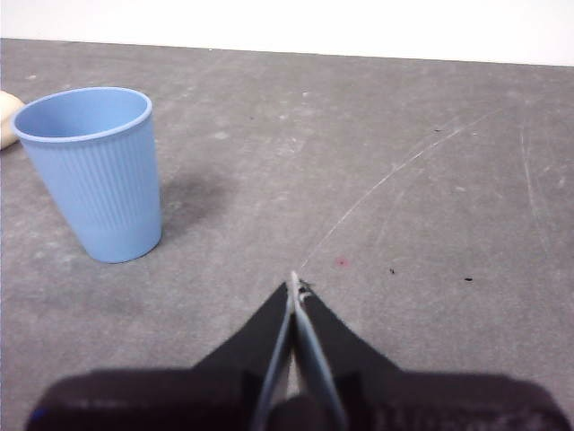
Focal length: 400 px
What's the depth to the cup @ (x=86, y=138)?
approximately 229 mm

